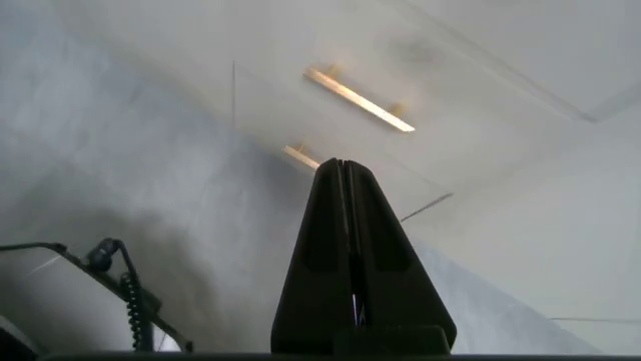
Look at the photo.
Seen from the camera, the spot at pixel (165, 143) lies at a depth of 76 cm.
The depth of the spot at pixel (146, 136) is 76 cm.
For the spot at pixel (209, 29) versus the spot at pixel (25, 139), closer to the camera is the spot at pixel (209, 29).
Going straight from the spot at pixel (209, 29) to the spot at pixel (417, 53) covers 26 cm.
